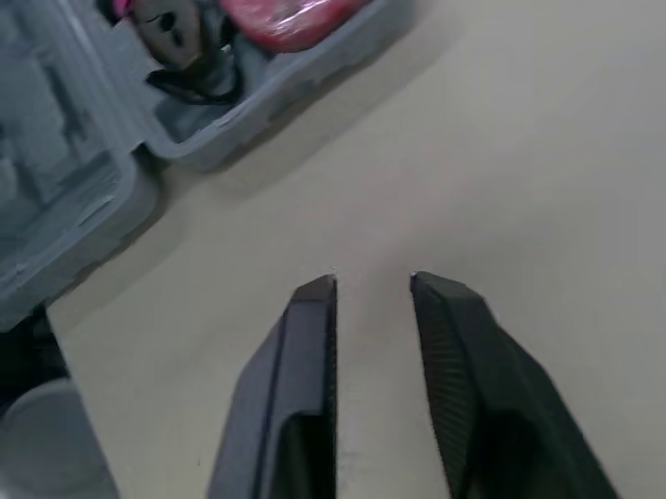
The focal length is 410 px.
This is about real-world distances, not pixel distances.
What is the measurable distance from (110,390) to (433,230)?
0.136 meters

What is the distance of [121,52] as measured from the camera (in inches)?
7.15

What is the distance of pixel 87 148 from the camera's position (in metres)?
0.184

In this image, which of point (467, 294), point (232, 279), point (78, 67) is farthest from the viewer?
point (78, 67)

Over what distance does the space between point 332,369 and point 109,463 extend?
0.135 m

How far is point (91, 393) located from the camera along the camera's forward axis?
15.8cm

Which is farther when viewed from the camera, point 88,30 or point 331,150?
point 88,30

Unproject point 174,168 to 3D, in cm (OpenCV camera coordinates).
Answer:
(-6.8, -3.4, 17.3)

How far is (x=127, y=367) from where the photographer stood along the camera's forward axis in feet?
0.513

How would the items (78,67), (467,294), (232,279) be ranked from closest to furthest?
(467,294)
(232,279)
(78,67)

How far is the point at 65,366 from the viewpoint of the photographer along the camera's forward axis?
181 mm

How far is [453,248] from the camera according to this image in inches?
5.32

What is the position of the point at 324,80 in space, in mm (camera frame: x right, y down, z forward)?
(-4, -69, 167)

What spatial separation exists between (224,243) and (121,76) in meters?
0.093

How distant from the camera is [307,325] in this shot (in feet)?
0.231

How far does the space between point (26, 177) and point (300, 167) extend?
13.1 cm

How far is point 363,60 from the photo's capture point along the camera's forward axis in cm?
16.5

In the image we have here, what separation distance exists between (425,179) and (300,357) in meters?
0.100

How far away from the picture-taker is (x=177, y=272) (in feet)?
0.528

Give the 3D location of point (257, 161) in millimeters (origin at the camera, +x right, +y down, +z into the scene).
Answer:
(-31, -35, 165)

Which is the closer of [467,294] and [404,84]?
[467,294]

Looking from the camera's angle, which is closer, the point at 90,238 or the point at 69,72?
the point at 90,238

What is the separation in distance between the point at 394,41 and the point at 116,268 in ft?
0.486
